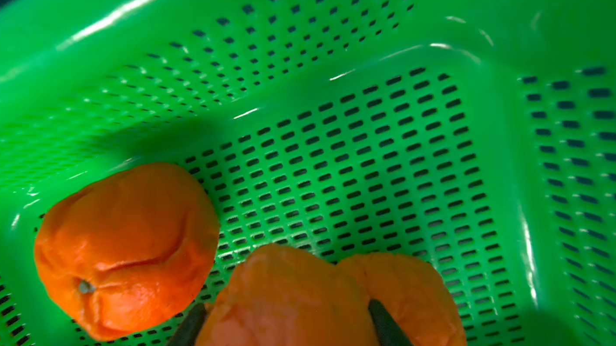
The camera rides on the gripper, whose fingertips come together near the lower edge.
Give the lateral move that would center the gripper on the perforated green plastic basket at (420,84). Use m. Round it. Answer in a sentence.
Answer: The left/right displacement of the perforated green plastic basket at (420,84) relative to the tool tip is 0.07 m to the right.
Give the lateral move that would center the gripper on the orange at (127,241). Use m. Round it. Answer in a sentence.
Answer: The left/right displacement of the orange at (127,241) relative to the tool tip is 0.06 m to the left.
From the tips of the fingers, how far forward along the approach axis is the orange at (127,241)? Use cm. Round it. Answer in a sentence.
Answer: The fingertips would come level with the orange at (127,241) after a forward move of 2 cm.
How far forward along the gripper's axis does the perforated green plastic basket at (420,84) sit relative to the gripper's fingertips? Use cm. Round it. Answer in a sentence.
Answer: The axial distance from the jaws to the perforated green plastic basket at (420,84) is 8 cm.
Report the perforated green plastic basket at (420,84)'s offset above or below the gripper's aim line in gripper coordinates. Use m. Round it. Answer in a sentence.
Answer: The up/down offset of the perforated green plastic basket at (420,84) from the tool axis, in the end effector's frame, is 0.05 m up.
